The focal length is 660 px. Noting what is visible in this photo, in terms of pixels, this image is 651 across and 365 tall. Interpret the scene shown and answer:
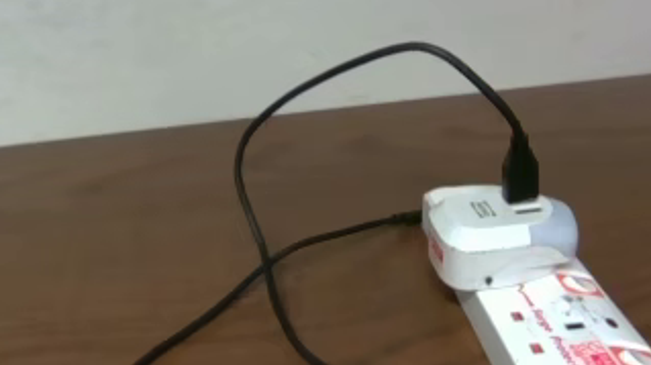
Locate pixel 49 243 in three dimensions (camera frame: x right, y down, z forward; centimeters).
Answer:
(-19.5, 4.3, 44.7)

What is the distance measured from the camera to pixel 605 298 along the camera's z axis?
33.9 cm

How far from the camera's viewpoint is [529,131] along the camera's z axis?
553 mm

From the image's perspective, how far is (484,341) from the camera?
0.339 m

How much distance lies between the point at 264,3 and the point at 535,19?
0.765 feet

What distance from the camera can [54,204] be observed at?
1.619 feet

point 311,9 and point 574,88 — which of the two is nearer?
point 311,9

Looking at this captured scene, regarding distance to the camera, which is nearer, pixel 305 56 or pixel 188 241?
pixel 188 241

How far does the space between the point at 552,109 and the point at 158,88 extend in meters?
0.336

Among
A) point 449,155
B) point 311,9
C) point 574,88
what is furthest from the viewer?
point 574,88

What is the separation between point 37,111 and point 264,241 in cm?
28.1

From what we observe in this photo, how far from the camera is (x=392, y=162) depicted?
521mm

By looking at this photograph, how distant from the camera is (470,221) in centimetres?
34.2

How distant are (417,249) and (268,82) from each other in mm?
243

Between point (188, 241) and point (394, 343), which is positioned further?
point (188, 241)

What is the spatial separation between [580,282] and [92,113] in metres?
0.426

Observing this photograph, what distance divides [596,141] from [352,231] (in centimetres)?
21.6

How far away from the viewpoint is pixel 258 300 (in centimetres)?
38.3

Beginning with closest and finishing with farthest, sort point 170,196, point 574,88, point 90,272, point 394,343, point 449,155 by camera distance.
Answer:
1. point 394,343
2. point 90,272
3. point 170,196
4. point 449,155
5. point 574,88

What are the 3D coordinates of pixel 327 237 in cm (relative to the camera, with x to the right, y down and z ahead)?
(0.0, 3.6, 43.3)

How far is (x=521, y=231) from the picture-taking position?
33.6 centimetres

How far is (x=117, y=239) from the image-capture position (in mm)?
445

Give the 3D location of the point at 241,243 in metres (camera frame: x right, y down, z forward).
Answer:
(-0.056, 0.041, 0.436)
